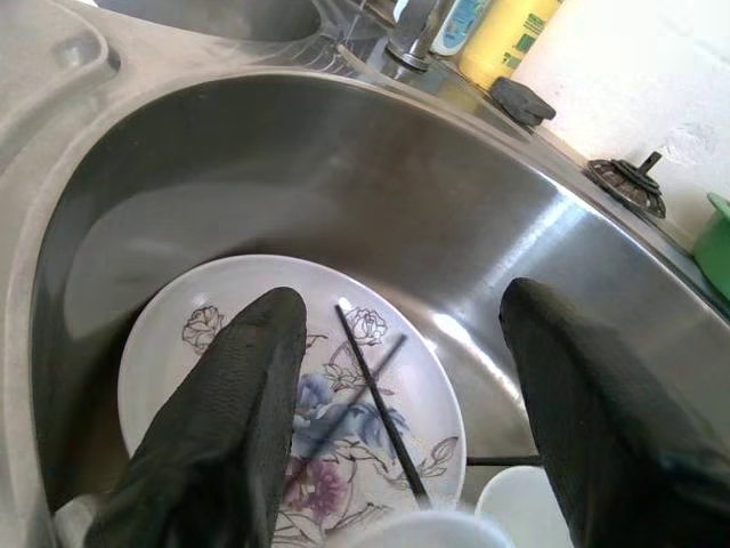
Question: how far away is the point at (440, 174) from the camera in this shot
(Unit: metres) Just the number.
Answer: 0.323

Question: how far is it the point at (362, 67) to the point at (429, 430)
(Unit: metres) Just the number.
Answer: 0.231

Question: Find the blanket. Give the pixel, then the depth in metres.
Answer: Not visible

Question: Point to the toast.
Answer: No toast in this image

